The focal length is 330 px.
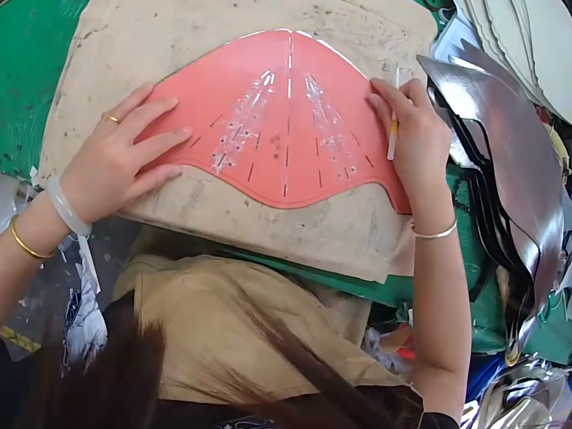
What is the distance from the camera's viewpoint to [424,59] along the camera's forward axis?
0.35 meters

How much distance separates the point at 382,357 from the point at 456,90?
0.49m

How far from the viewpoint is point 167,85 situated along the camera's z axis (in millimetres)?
292

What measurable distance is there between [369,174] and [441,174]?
81 millimetres

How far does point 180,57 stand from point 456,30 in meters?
0.38

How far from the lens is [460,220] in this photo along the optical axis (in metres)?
0.42

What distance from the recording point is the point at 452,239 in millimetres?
323

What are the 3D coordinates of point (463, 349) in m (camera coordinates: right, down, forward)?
(0.209, 0.142, 0.307)

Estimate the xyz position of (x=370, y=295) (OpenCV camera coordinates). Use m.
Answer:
(0.106, 0.095, 0.383)

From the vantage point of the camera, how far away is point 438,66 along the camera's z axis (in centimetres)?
35.4

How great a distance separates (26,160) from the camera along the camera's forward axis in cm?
28.0

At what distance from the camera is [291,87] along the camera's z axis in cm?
32.1

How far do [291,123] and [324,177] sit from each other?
63mm

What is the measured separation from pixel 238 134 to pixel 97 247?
2.738ft

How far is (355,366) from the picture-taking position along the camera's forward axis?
198 millimetres

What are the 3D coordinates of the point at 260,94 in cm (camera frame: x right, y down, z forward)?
(-2.1, -11.9, 31.4)

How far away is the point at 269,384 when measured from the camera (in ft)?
0.54
